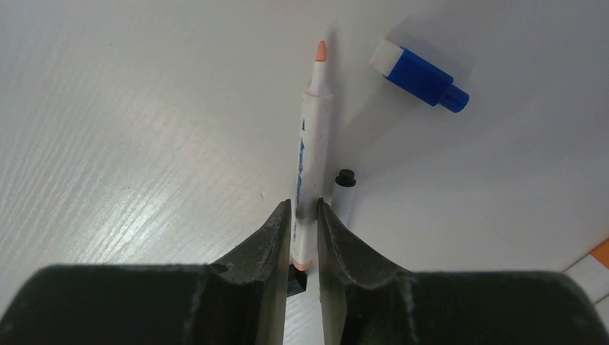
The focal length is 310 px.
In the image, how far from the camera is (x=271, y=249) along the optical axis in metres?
0.09

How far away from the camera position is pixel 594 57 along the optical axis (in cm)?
11.9

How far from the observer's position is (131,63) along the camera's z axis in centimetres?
13.5

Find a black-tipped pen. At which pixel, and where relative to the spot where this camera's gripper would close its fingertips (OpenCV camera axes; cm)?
[345,187], offset (1.9, -1.0, -0.6)

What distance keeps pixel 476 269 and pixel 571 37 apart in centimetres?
11.6

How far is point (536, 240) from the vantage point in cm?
15.6

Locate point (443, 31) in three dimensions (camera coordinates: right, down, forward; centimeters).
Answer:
(5.3, -5.5, 11.9)

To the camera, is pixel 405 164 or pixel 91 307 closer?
pixel 91 307

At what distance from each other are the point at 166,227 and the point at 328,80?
120mm

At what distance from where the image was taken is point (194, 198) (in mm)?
163

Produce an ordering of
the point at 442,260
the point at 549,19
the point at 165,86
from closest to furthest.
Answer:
the point at 549,19 → the point at 165,86 → the point at 442,260

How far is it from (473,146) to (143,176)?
0.16 metres

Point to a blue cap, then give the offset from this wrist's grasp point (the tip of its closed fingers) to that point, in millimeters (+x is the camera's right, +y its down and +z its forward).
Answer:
(421,75), offset (45, -54, -32)

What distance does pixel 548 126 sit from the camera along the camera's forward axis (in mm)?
131

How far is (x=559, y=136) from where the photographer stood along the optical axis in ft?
0.43

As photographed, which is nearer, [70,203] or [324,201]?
[324,201]

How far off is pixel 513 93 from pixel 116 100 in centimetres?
17.5

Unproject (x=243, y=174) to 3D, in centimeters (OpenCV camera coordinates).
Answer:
(-3.2, 0.1, 15.4)

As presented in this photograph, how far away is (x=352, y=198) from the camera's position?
0.499 feet
